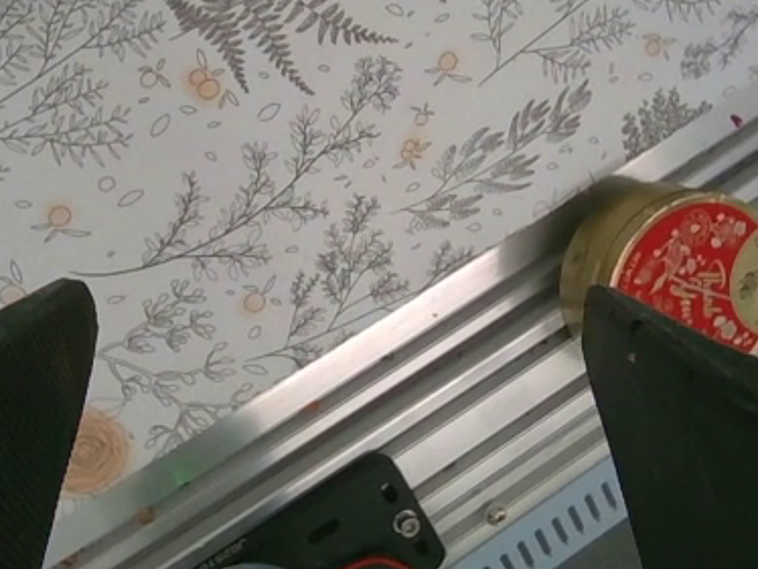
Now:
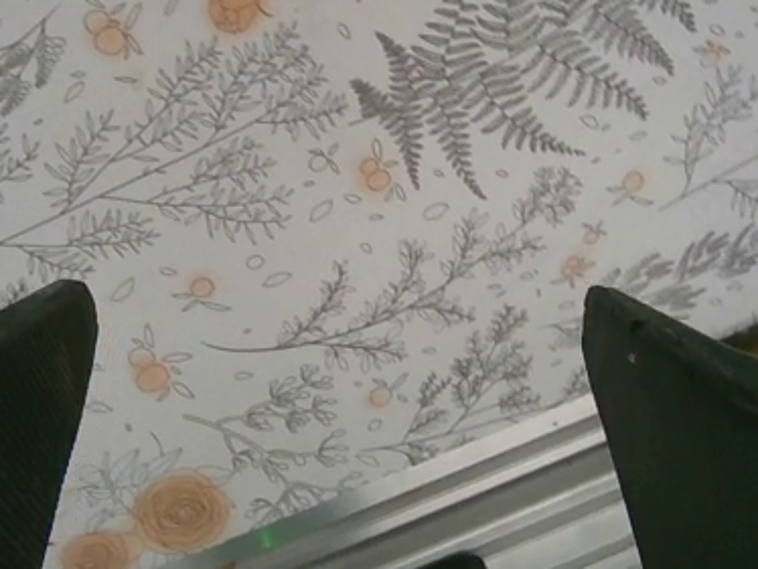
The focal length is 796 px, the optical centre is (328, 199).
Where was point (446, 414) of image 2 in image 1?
[322, 311]
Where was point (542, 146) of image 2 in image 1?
[356, 38]
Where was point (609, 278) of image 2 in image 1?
[447, 157]
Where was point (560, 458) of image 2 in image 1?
[449, 349]
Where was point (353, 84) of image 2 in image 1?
[168, 0]
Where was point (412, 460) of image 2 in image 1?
[299, 363]
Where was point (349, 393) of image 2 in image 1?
[223, 303]
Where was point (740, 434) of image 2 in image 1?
on the gripper
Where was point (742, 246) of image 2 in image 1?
[563, 109]
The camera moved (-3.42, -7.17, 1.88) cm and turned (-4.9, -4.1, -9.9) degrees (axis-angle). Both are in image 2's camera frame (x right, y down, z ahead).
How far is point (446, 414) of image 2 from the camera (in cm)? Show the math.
Match in image 1: (322, 311)
Lens distortion: small
Without the rotation = (322, 311) rotated by (4.9, 4.1, 9.9) degrees = (365, 245)
Parallax in y = 245 - 414 = -169 px
Pixels from centre = 245 - 199 = 46 px
Depth = (focal length * move down - pixels from centre * move ahead) / parallax = (796 * (-7.17) - 46 * 1.88) / (-169) = (-5707.32 - 86.48) / (-169) = -5793.8 / (-169) = 34.3 cm
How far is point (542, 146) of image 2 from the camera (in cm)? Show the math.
Match in image 1: (356, 38)
Lens distortion: small
Without the rotation = (356, 38) rotated by (4.9, 4.1, 9.9) degrees = (448, -23)
Parallax in y = -23 - 146 = -169 px
Pixels from centre = -23 - 199 = -222 px
Depth = (focal length * move down - pixels from centre * move ahead) / parallax = (796 * (-7.17) - (-222) * 1.88) / (-169) = (-5707.32 - (-417.36)) / (-169) = -5289.96 / (-169) = 31.3 cm
